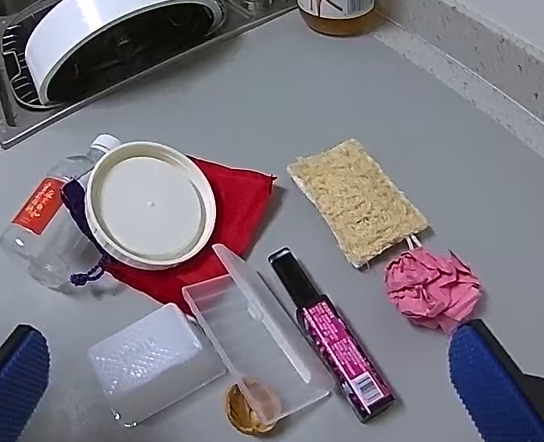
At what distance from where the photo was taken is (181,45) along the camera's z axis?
1.696 feet

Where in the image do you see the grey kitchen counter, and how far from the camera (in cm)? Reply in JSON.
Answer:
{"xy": [520, 174], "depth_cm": 37.1}

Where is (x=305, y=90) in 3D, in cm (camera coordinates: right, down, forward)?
(3.3, -12.6, 45.3)

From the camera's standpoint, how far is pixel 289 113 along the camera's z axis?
43.5cm

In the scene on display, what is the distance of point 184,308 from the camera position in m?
0.318

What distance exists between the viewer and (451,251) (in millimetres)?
336

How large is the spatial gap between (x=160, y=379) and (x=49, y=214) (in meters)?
0.142

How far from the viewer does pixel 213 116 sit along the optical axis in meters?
0.441

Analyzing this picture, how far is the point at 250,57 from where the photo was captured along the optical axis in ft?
1.619

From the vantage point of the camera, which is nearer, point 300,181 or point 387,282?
point 387,282

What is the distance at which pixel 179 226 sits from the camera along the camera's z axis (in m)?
0.342

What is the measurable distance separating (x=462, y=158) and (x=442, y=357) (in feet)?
0.585

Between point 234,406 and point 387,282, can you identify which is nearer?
point 234,406

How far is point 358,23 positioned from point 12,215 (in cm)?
40.4

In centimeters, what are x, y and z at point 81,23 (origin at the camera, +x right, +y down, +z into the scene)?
(-17.5, -18.2, 39.4)

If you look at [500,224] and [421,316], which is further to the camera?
[500,224]

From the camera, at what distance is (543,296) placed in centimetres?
30.7

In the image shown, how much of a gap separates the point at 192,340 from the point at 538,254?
25.8 cm
